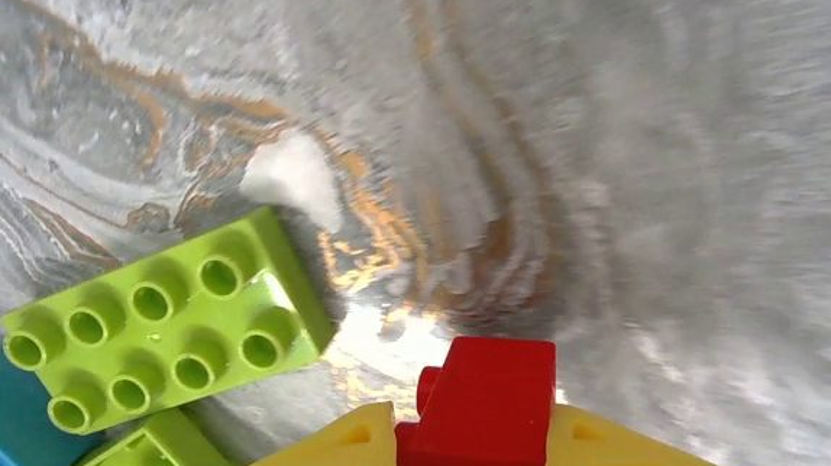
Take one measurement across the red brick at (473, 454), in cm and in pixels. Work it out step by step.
Physical size ≈ 2.0 cm
Edges: (399, 451), (545, 458)
Size in pixels = √((545 - 399)² + (458 - 451)²) = 146 px
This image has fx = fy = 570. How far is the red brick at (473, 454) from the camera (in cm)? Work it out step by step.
Depth = focal length · physical size / size in pixels = 570 · 2.0 / 146 = 7.8 cm
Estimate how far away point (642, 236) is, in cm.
10.6
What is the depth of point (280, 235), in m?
0.11
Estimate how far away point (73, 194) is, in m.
0.12
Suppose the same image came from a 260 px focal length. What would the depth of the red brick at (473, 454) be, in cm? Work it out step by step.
Depth = focal length · physical size / size in pixels = 260 · 2.0 / 146 = 3.6 cm
